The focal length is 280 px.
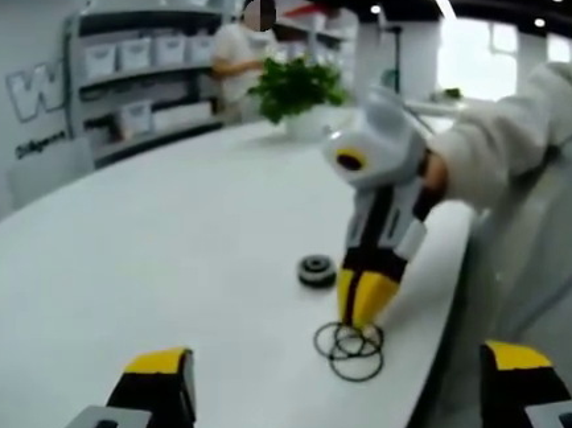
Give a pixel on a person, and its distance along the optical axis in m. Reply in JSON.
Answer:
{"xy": [241, 42], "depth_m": 1.490}

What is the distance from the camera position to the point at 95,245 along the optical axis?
0.408 m

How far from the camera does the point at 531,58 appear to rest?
2784 mm

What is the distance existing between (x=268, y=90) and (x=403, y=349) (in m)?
0.883

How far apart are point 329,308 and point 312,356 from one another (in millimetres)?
59

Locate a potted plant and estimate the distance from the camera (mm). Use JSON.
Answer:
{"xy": [296, 93], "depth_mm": 872}

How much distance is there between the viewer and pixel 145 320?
0.257 m

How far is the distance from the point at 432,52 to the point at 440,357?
524.5 centimetres

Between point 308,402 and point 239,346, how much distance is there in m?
0.080

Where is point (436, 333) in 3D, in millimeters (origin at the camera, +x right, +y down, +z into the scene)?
(132, 109, 210)

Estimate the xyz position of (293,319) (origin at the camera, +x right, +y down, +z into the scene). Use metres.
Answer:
(0.005, 0.099, 0.252)

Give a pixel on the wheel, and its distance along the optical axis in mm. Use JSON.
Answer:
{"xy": [316, 272], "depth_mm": 289}

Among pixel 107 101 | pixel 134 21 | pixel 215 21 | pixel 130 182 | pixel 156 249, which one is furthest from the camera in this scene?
pixel 215 21

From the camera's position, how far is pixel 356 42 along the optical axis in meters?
4.237

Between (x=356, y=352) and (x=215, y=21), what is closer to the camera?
(x=356, y=352)

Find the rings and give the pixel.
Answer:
(353, 349)

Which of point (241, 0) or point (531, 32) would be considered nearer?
point (241, 0)

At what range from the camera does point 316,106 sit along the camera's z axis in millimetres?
913

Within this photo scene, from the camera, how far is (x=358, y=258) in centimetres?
23.4

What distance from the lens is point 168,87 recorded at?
8.292ft

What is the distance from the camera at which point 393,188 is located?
234mm
